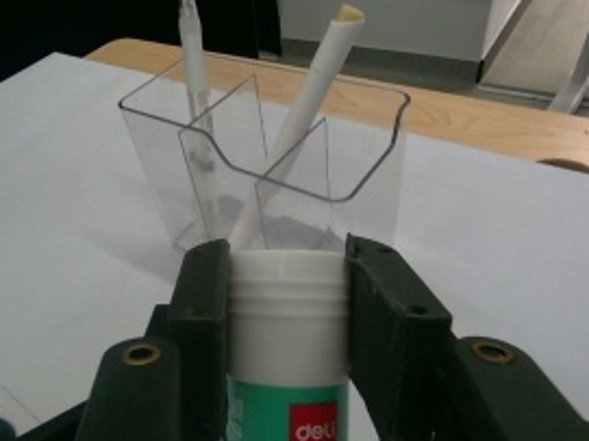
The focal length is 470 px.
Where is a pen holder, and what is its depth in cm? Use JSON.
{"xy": [324, 203], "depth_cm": 18.4}
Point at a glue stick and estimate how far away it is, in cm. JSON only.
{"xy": [287, 283], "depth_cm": 8.9}
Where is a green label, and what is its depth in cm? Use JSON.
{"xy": [287, 420], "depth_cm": 8.8}
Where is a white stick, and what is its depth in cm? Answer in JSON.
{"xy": [346, 24], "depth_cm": 19.4}
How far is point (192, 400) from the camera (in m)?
0.074
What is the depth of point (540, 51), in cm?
161.1
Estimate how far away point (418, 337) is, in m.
0.072
